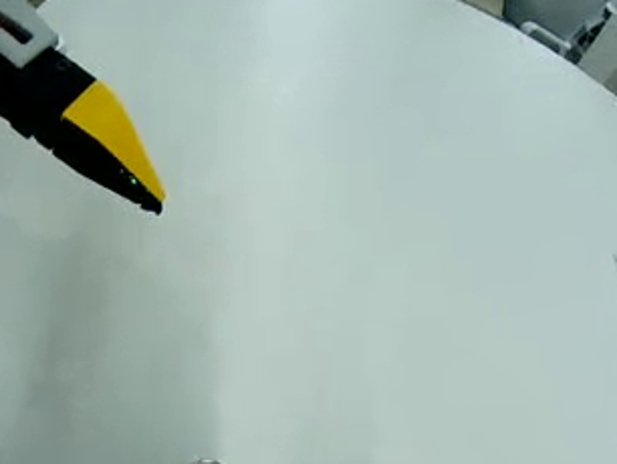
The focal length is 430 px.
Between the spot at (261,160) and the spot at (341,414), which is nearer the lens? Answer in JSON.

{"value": "spot at (341,414)"}

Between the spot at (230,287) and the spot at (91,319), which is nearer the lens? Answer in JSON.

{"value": "spot at (91,319)"}

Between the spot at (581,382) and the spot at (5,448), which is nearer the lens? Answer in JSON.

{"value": "spot at (5,448)"}

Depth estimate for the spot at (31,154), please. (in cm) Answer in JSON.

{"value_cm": 21.9}

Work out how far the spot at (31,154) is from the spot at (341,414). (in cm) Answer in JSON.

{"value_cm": 23.1}

